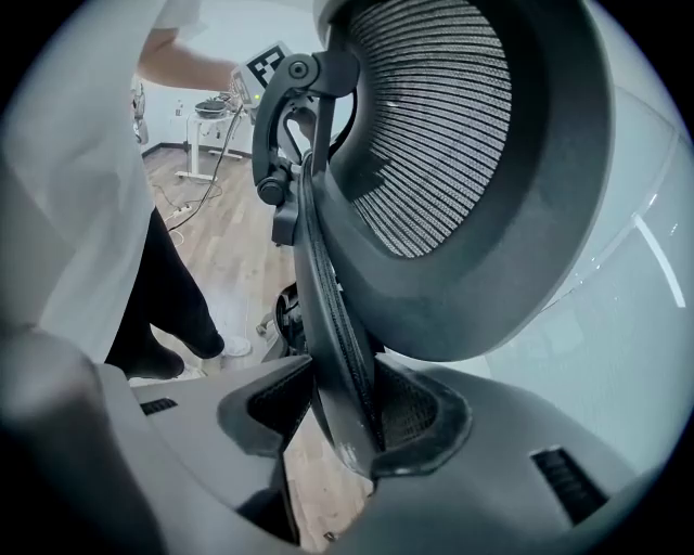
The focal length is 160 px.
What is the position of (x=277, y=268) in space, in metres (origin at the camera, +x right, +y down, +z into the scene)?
(-0.544, -0.058, 1.204)

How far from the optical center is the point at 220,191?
4.563ft

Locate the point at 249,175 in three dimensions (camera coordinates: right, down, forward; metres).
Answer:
(-1.308, -1.352, 1.801)

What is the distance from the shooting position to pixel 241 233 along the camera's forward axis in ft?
4.040

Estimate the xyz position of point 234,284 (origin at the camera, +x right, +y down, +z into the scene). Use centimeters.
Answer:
(-76.0, 5.9, 97.6)

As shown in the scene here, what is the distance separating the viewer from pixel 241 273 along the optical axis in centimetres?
104.2

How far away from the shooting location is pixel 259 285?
1058 mm

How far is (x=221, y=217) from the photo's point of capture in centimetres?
122.3

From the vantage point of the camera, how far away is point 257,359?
79.4 centimetres

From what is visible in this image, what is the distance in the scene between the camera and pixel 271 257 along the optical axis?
1237 millimetres

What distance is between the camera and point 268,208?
1566 mm

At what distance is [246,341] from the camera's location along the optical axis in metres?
0.816

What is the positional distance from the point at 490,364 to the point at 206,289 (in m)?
1.634
